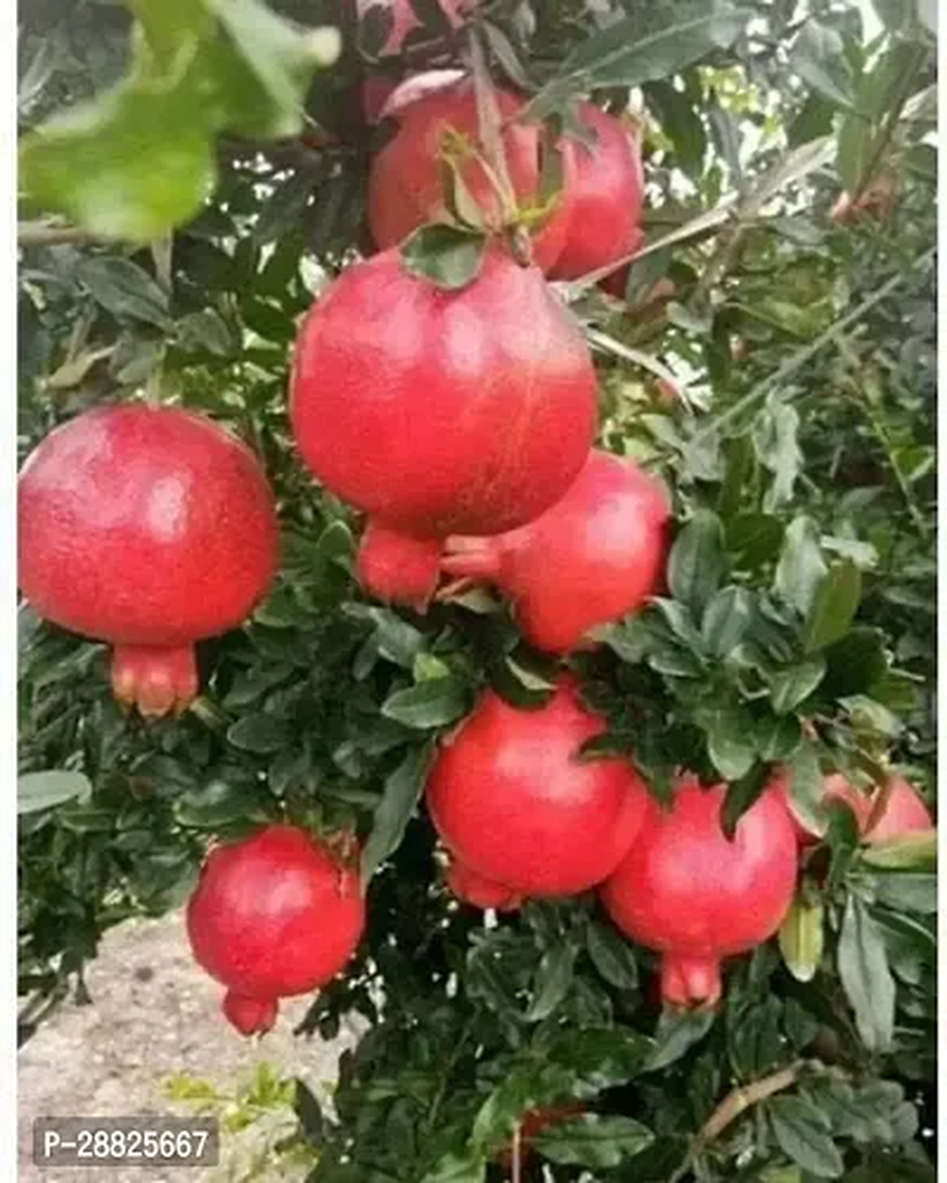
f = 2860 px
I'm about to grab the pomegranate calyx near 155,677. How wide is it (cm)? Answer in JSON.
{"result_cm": 3}
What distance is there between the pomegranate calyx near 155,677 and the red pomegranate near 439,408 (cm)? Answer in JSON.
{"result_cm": 19}
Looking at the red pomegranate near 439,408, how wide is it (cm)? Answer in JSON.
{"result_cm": 9}
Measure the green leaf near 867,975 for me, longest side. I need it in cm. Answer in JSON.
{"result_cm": 6}
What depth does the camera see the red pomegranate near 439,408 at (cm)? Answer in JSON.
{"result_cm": 81}
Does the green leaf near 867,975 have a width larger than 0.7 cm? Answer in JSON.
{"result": true}
